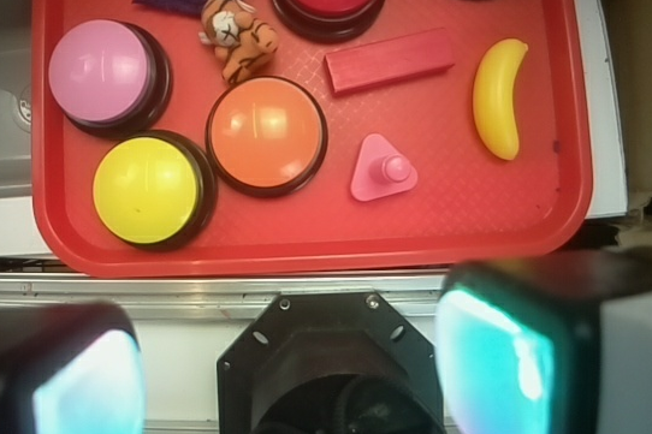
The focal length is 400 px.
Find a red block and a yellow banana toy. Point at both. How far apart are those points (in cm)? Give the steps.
Red block: pixel (374, 64), depth ≈ 28.2 cm
Yellow banana toy: pixel (499, 64), depth ≈ 28.2 cm
Offset across the image ≈ 9.2 cm
Depth offset = 28.2 - 28.2 = 0.0 cm
Total distance = √(offset across the image² + depth offset²) = √(9.2² + 0.0²) = 9.2 cm
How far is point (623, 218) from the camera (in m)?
0.30
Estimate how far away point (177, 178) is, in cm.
26.3
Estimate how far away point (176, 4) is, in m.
0.29
